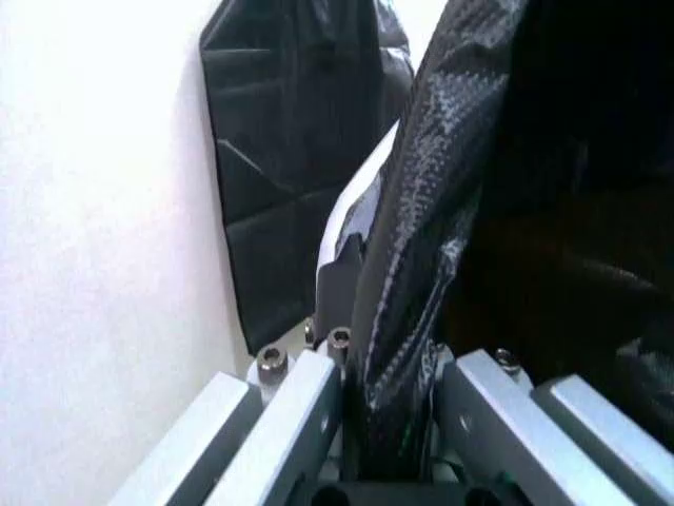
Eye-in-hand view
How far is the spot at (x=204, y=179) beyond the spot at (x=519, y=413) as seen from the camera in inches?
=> 10.6 inches
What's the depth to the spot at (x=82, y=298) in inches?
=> 11.2 inches
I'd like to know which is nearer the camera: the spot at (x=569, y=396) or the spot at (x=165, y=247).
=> the spot at (x=569, y=396)
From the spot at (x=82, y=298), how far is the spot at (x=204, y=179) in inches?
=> 5.1 inches
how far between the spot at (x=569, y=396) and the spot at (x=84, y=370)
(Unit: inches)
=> 13.9 inches
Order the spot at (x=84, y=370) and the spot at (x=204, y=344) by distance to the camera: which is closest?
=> the spot at (x=84, y=370)
